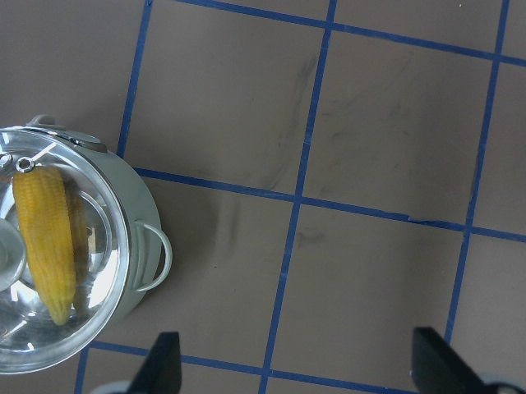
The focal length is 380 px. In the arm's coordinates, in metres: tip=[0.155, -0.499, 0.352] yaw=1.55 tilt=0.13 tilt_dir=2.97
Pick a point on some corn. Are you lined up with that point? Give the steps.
Corn: pixel (45, 237)
Spot straight below the gripper: (269, 249)
Offset right in the picture ~ -0.247 m
Offset up in the picture ~ 0.027 m
Picture right, in the arm's axes = (cos(yaw), sin(yaw)) = (cos(1.55), sin(1.55)) = (0.021, 1.000)
Picture up, in the arm's axes = (-sin(yaw), cos(yaw)) = (-1.000, 0.021)
Move = offset right * picture right + offset up * picture up = -0.247 * (0.021, 1.000) + 0.027 * (-1.000, 0.021) = (-0.032, -0.246) m
Target = tip + move = (0.155, -0.499) + (-0.032, -0.246) = (0.123, -0.745) m
Length of the move = sqrt((-0.032)**2 + (-0.246)**2) = 0.248 m
Lined up (within 0.02 m)? 0.248 >= 0.02, so no
